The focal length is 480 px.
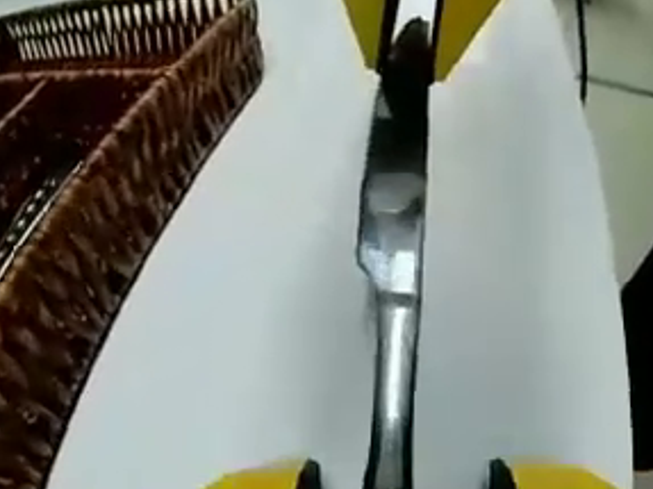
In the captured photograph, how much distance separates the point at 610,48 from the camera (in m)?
1.83

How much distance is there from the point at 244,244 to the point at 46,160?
0.12 meters

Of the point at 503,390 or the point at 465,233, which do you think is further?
the point at 465,233

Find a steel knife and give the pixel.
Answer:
(392,246)

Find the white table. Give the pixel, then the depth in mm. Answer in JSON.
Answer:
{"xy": [228, 360], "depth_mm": 154}

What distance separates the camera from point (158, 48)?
0.934ft

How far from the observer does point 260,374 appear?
0.493 ft

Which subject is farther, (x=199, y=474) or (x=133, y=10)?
(x=133, y=10)

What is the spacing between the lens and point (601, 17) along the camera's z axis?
2114mm

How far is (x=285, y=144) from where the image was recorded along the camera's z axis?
0.23 metres

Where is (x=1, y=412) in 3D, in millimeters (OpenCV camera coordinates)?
(-98, 47, 111)

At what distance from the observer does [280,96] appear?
0.26 metres

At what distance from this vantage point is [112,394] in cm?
14.7

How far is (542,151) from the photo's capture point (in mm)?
218

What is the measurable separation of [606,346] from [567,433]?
38 millimetres

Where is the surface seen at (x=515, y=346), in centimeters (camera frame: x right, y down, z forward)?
(6.3, 3.5, 15.1)

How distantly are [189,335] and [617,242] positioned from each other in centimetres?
125.7

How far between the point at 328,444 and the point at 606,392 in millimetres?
93

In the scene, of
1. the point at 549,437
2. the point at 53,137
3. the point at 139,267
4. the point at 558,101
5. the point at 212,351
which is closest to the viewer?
the point at 549,437
